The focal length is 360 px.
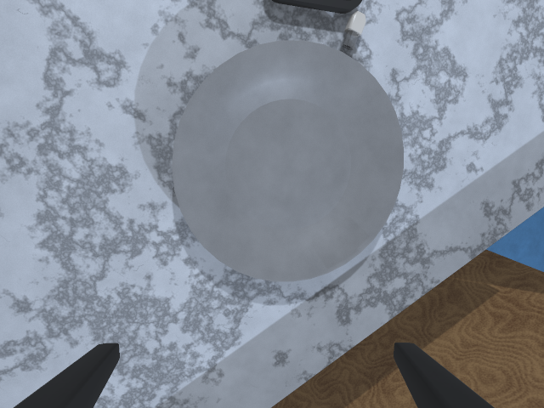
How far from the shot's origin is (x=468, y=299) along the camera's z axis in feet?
2.484

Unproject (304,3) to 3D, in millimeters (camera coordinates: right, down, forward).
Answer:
(31, -189, 338)

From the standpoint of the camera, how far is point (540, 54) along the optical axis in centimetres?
42.0

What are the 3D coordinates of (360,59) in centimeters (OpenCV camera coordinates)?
(9.2, -14.9, 37.1)

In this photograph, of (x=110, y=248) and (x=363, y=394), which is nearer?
(x=110, y=248)

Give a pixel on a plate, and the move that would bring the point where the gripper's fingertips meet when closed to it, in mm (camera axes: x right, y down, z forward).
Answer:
(287, 161), offset (21, -94, 249)

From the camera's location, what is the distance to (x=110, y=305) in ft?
1.182

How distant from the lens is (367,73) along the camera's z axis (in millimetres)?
350

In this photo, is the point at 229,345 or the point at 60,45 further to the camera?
the point at 229,345

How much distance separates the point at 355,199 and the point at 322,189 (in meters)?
0.039

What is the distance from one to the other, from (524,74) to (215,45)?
1.176ft

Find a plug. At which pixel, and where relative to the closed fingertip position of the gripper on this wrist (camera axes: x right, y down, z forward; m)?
(354, 30), offset (0.085, -0.219, 0.230)

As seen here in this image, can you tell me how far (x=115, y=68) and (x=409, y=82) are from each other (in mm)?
297

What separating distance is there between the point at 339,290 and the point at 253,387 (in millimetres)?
151

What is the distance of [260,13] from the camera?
13.36 inches

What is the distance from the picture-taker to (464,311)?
2.420ft

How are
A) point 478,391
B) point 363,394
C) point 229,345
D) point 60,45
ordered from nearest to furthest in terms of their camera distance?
point 60,45 → point 229,345 → point 478,391 → point 363,394

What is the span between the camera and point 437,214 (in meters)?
0.430

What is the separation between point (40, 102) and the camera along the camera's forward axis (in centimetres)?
31.2
